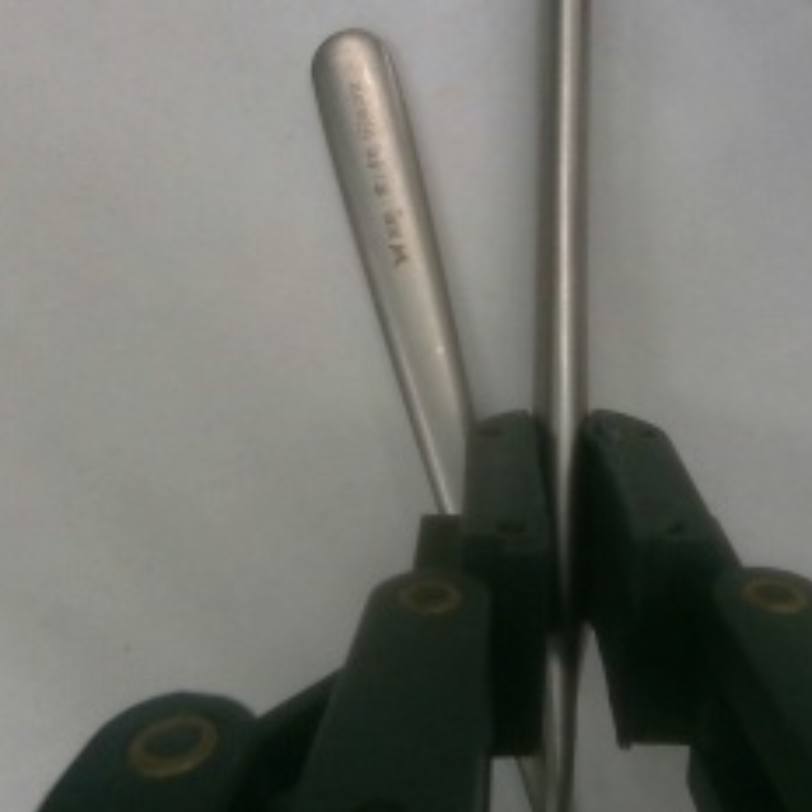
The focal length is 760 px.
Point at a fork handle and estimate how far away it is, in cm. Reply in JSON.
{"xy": [390, 211], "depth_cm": 12.0}
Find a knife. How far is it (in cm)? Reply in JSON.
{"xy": [558, 211], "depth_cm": 11.1}
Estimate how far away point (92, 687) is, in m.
0.12
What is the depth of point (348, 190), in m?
0.12
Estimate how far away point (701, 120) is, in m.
0.12
